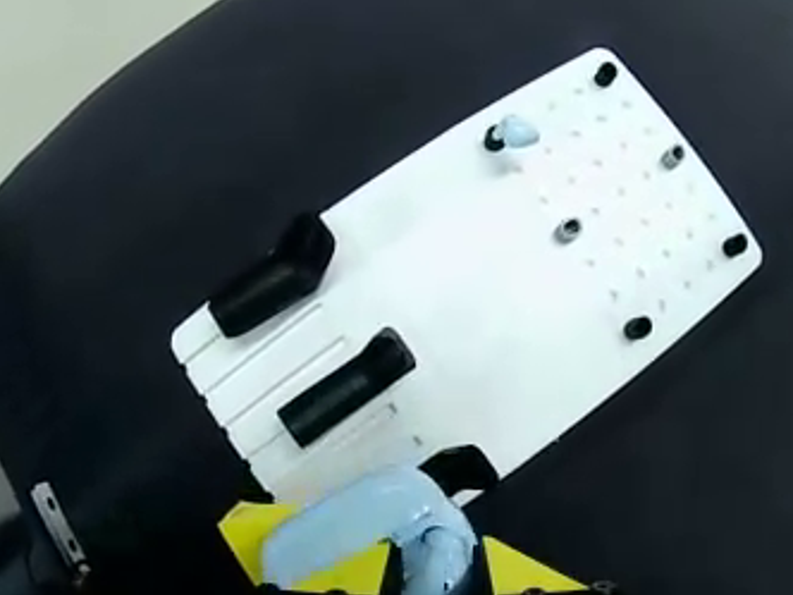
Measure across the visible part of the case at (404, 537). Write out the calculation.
Physical size ≈ 4.2 cm
Endpoints: (289, 516), (473, 550)
Apparent size = √((473 − 289)² + (550 − 516)²) = 187 px
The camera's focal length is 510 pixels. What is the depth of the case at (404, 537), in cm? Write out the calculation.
Depth = focal length × physical size / apparent size = 510 × 4.2 / 187 = 11.5 cm
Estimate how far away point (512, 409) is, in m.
0.243
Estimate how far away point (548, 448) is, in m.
0.248
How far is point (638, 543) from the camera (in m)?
0.251
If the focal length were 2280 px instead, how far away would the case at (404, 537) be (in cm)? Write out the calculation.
Depth = focal length × physical size / apparent size = 2280 × 4.2 / 187 = 51.2 cm
